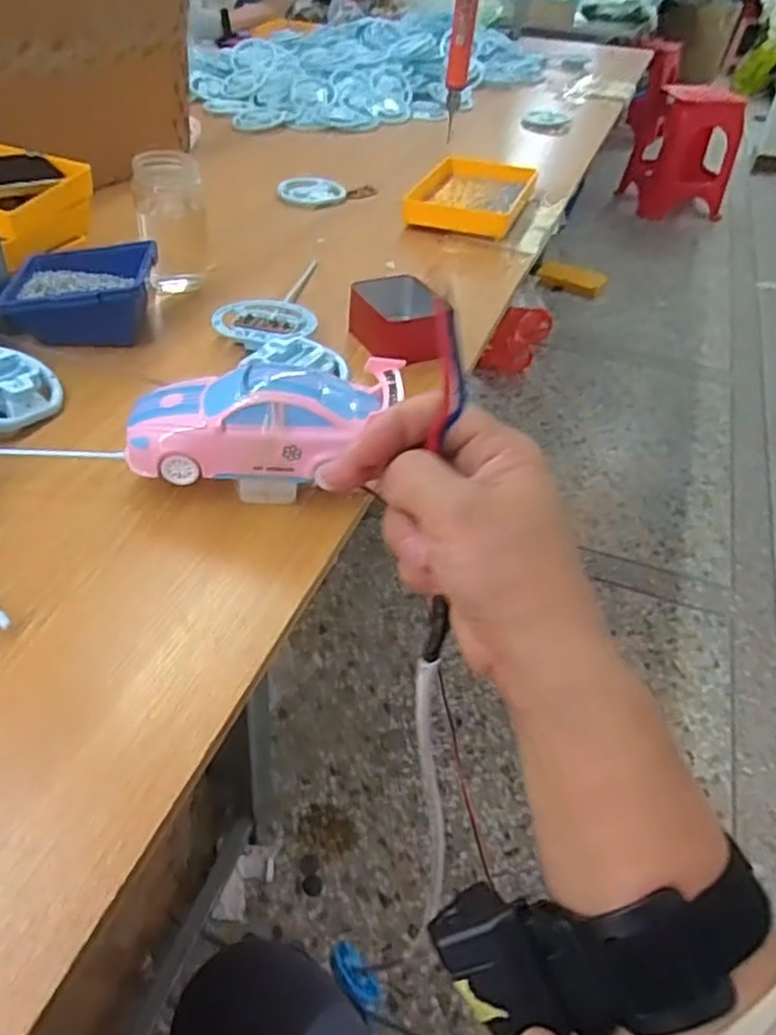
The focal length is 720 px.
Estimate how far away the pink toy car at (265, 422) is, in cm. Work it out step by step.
Edge pixels: (133, 408), (400, 402)
Real size ≈ 19.6 cm
Size in the image = sqrt((400 - 133)^2 + (408 - 402)^2) = 267 px
Depth = focal length * real size / size in the image = 720 * 19.6 / 267 = 52.9 cm
